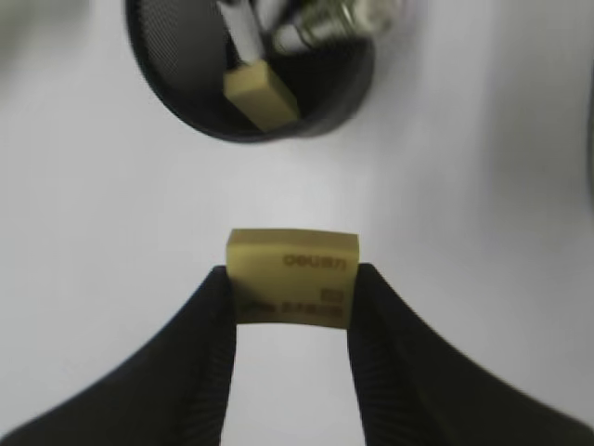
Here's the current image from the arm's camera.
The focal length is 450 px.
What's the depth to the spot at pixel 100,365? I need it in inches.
11.5in.
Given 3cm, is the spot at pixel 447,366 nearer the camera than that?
No.
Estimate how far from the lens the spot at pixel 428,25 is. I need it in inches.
8.7in.
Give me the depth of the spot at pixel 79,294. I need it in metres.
0.285m.
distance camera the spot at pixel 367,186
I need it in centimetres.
24.1cm.
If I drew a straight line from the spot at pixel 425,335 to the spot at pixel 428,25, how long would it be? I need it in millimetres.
180mm.
